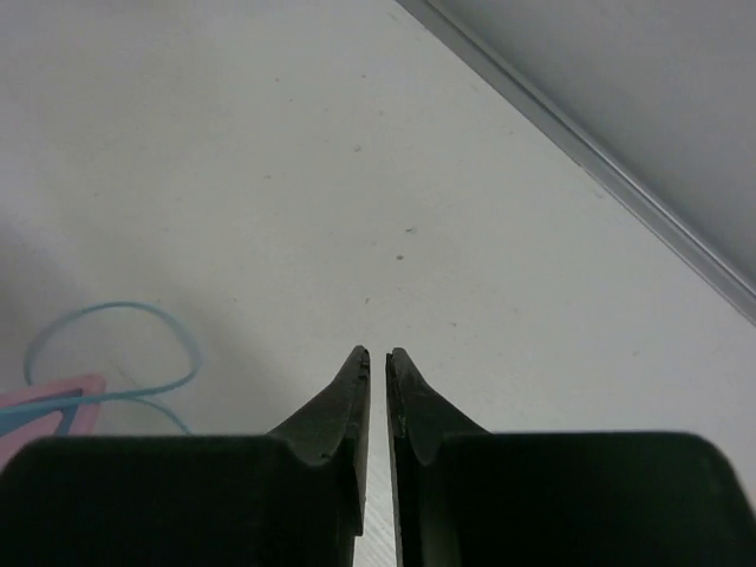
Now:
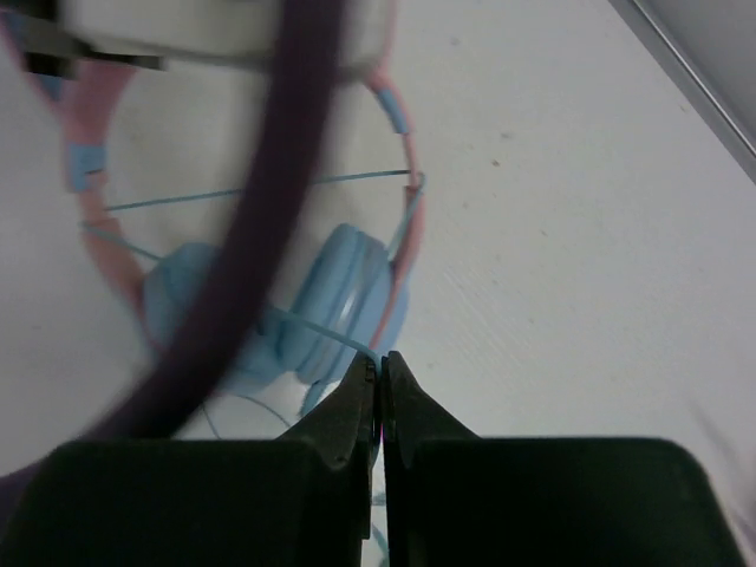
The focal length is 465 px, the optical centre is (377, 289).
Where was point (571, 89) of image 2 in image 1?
[478, 183]
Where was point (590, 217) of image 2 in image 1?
[506, 306]
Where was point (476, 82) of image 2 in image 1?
[379, 183]
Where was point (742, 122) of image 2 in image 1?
[667, 203]
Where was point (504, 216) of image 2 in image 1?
[411, 309]
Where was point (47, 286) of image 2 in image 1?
out of view
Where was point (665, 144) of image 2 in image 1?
[583, 229]
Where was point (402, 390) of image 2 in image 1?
on the gripper
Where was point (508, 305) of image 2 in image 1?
hidden
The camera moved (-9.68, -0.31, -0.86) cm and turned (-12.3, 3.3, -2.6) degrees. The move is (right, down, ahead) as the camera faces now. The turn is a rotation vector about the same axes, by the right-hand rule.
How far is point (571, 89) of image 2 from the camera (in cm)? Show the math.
Same point in image 1: (478, 183)
Lens distortion: small
Corrected for the turn = (478, 183) rotated by (12.3, -3.3, 2.6) degrees = (464, 77)
Disparity in x = 464 - 571 = -107 px
Pixels from centre = 464 - 377 = 87 px
Depth = (focal length * move right - pixels from centre * move ahead) / disparity = (465 * (-9.68) - 87 * (-0.86)) / (-107) = (-4501.2 - (-74.82)) / (-107) = -4426.38 / (-107) = 41.4 cm
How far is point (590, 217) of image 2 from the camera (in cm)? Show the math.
Same point in image 1: (506, 306)
Lens distortion: small
Corrected for the turn = (506, 306) rotated by (12.3, -3.3, 2.6) degrees = (480, 211)
Disparity in x = 480 - 590 = -110 px
Pixels from centre = 480 - 377 = 103 px
Depth = (focal length * move right - pixels from centre * move ahead) / disparity = (465 * (-9.68) - 103 * (-0.86)) / (-110) = (-4501.2 - (-88.58)) / (-110) = -4412.62 / (-110) = 40.1 cm
